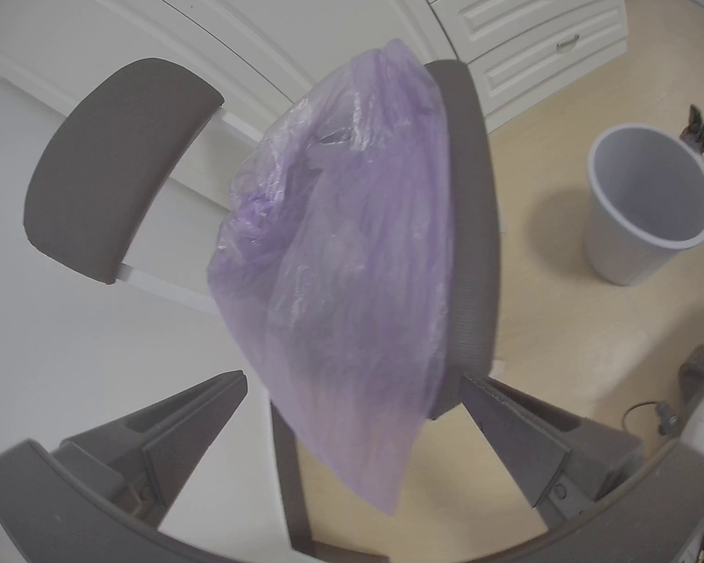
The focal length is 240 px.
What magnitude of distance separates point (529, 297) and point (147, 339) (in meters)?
0.965

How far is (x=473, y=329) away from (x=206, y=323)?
79.8 centimetres

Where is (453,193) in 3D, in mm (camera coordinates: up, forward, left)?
(61, 150, -72)

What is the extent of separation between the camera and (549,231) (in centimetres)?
44.6

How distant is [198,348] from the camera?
25.12 inches

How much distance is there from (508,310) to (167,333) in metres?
0.895

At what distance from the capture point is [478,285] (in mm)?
127

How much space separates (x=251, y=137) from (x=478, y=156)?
429mm

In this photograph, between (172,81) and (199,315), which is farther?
(199,315)

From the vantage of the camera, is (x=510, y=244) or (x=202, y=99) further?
(x=510, y=244)

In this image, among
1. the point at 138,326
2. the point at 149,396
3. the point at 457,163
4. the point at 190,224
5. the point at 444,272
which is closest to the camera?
the point at 444,272

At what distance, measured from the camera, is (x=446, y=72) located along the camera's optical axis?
20.2 cm

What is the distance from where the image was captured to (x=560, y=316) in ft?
1.279

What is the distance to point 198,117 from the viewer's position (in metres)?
0.300

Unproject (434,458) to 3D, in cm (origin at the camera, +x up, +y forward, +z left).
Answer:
(-41.2, 45.9, -18.8)

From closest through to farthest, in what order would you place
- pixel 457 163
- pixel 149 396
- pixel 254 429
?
pixel 457 163
pixel 149 396
pixel 254 429

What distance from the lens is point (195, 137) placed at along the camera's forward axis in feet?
1.038

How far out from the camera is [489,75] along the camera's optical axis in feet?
1.450

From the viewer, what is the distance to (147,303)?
1.830 ft

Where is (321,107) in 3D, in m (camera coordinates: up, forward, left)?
(0.198, 0.225, 0.035)

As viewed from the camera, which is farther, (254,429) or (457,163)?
(254,429)

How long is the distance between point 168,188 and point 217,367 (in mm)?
656

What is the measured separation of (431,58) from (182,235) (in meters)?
0.961
